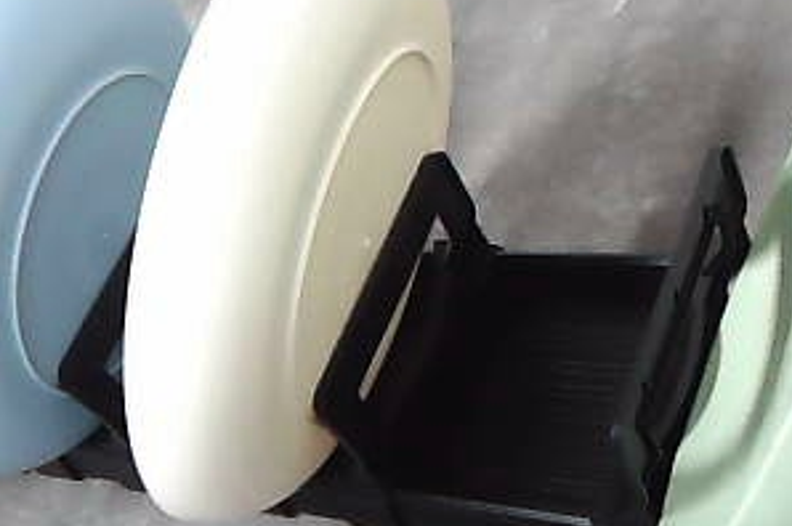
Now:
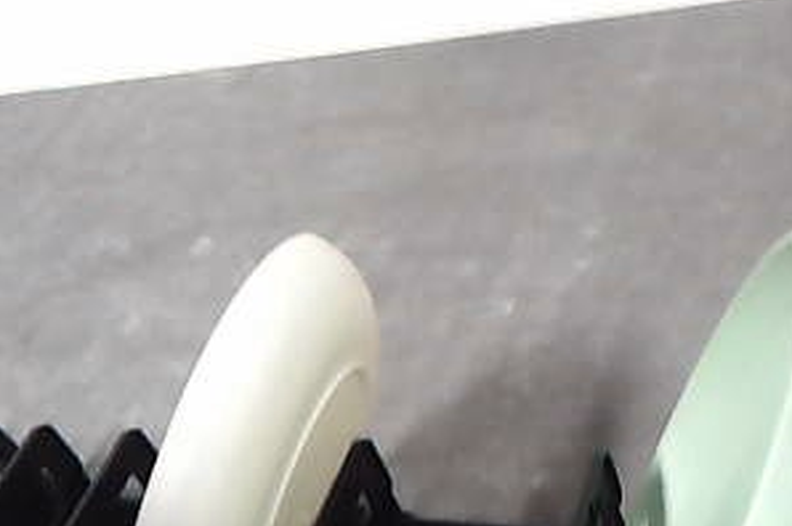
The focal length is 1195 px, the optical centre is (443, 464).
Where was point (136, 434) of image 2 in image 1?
hidden
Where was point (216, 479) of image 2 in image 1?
[229, 174]
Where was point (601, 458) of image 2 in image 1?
[720, 153]
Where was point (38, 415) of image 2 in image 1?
hidden
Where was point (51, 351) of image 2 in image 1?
hidden
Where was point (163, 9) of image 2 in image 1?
out of view
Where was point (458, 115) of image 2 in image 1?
out of view
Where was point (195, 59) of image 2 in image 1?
out of view
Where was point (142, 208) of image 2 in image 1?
out of view
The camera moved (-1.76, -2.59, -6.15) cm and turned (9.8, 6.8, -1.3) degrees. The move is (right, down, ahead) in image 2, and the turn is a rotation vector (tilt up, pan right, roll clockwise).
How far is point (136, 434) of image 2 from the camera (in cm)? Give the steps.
Same point in image 1: hidden, so can't triangulate
Depth by eye ≈ 53.0 cm
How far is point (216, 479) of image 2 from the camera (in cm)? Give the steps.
Same point in image 1: (229, 174)
Lens distortion: small
With the camera's turn undone = (229, 174) rotated by (-9.8, -6.8, 1.3) degrees = (91, 373)
Parallax in x = 91 - 216 = -125 px
Pixels from centre = 91 - 443 = -352 px
Depth = (focal length * move right - pixels from centre * move ahead) / parallax = (1195 * (-1.76) - (-352) * (-6.15)) / (-125) = (-2103.2 - 2164.8) / (-125) = -4268 / (-125) = 34.1 cm
